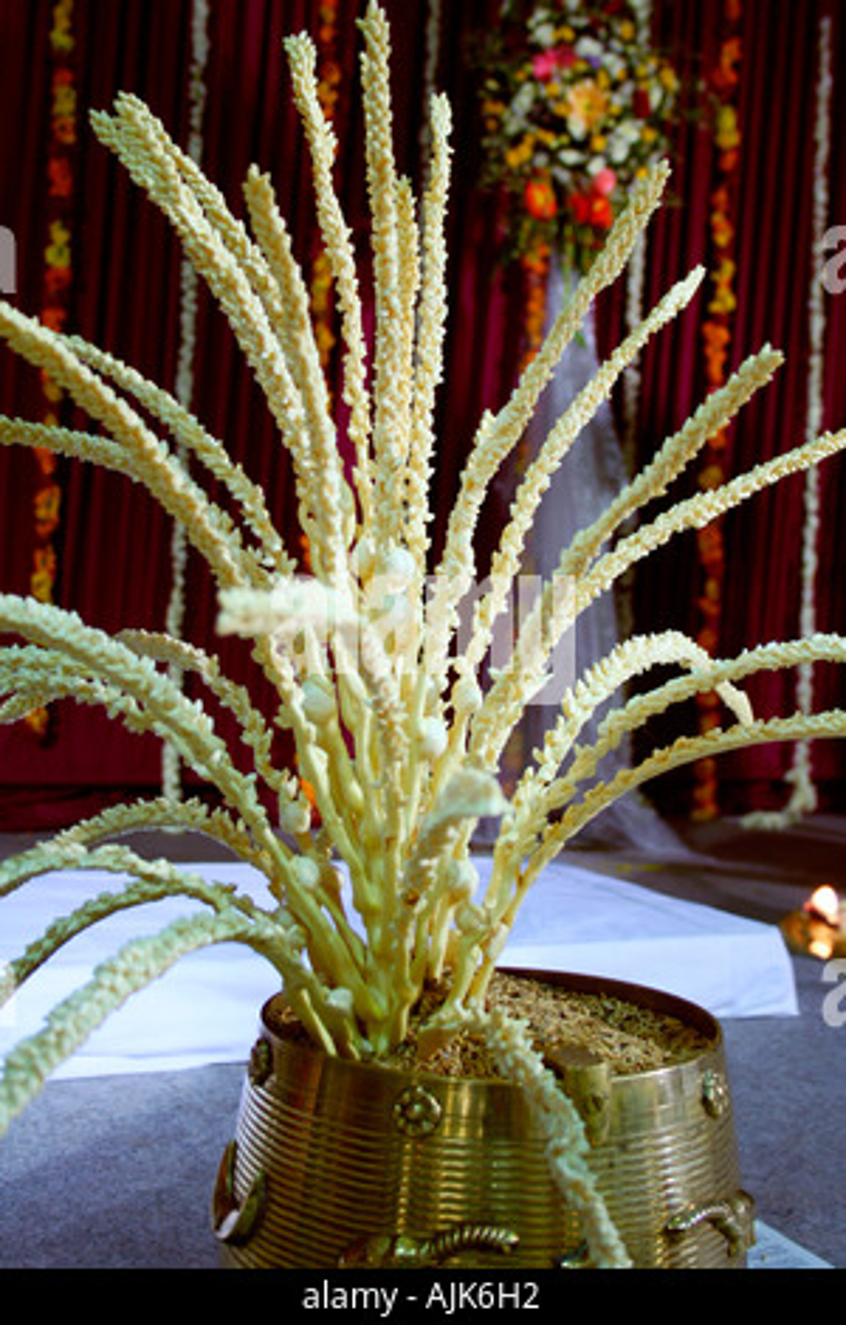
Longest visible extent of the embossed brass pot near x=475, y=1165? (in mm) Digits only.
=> 245
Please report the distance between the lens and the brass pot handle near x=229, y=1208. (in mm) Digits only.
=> 948
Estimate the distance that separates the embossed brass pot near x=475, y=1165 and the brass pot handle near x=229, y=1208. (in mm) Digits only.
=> 150
